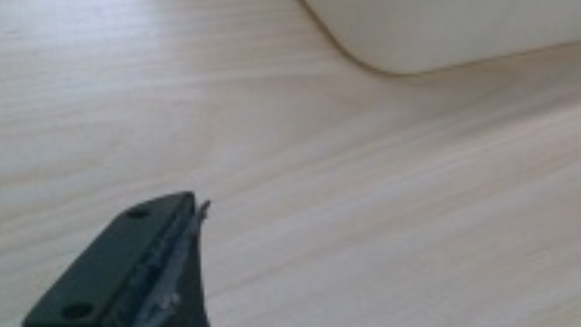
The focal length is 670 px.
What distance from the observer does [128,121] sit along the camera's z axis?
21.1 cm

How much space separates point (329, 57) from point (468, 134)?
0.195 feet

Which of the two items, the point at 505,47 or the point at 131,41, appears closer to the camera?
the point at 131,41

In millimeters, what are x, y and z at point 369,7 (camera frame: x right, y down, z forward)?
(28, -54, 235)

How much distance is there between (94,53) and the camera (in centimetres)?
22.7

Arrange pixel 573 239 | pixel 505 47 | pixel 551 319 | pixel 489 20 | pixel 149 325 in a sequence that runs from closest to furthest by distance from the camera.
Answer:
1. pixel 149 325
2. pixel 551 319
3. pixel 573 239
4. pixel 489 20
5. pixel 505 47

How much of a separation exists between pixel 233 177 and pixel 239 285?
38mm

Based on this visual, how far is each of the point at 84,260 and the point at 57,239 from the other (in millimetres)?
105

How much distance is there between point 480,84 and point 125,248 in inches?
8.28

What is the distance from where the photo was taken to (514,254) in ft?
0.692

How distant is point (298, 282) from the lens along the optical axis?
0.187m

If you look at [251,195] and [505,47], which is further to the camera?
[505,47]

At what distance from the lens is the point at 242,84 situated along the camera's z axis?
234 millimetres

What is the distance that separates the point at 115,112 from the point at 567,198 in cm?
15.7

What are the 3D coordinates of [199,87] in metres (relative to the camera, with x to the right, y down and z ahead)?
(-0.030, -0.025, 0.228)

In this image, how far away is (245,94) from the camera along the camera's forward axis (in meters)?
0.231

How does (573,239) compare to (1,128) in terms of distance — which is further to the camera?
(573,239)

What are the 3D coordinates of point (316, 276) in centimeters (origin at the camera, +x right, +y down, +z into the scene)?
(0.8, 3.2, 18.9)

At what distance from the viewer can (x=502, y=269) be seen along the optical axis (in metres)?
0.206

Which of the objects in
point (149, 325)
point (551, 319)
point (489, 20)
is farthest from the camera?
point (489, 20)

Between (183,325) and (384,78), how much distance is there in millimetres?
179

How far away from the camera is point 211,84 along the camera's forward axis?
0.230 meters

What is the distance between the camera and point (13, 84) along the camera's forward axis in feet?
0.692
